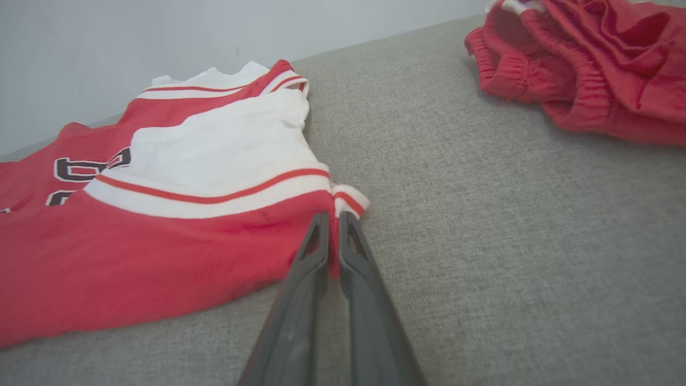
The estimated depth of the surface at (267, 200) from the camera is 0.121 meters.
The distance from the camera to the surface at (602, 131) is 0.114 meters.
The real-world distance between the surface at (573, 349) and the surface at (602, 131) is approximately 0.098 meters.
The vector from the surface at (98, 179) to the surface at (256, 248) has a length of 0.134 meters.
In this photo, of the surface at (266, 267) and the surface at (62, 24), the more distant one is the surface at (62, 24).
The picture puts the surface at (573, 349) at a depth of 0.079 meters.
